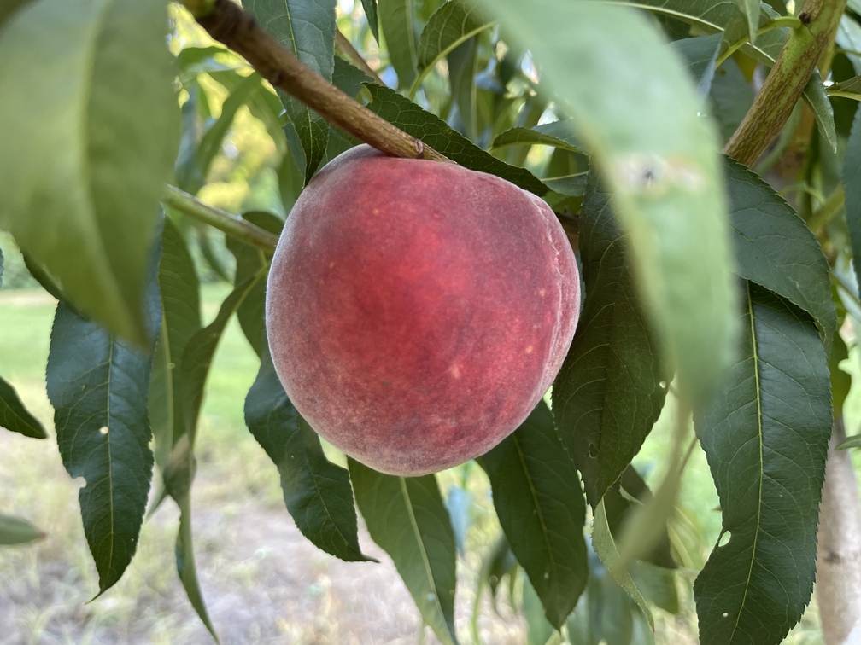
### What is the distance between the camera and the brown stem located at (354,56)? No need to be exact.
About 31 cm.

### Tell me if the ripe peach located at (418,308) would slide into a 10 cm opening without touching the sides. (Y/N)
Y.

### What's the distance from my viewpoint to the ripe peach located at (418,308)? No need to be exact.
About 19 cm.

